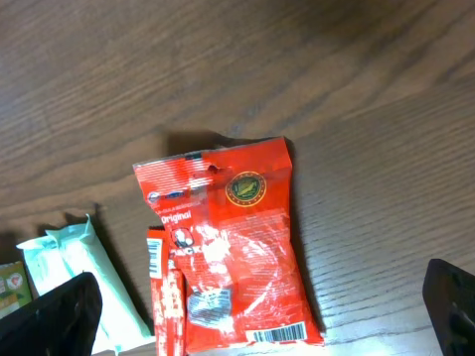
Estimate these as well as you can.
Q1. Which way should the end effector shift to line up with the red pouch at [167, 277], left or right?
A1. left

Q2. Would moving the gripper 0.06 metres in its pointing direction leave it still before the red pouch at [167, 277]?
A2. Yes.

